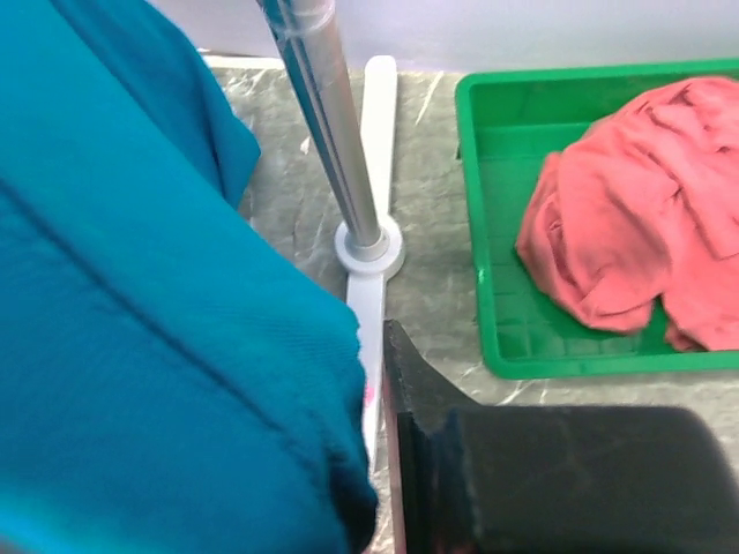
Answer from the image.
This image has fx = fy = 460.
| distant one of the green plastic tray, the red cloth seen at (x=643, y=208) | green plastic tray |
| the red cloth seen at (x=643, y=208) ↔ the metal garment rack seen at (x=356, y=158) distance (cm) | 23.0 |
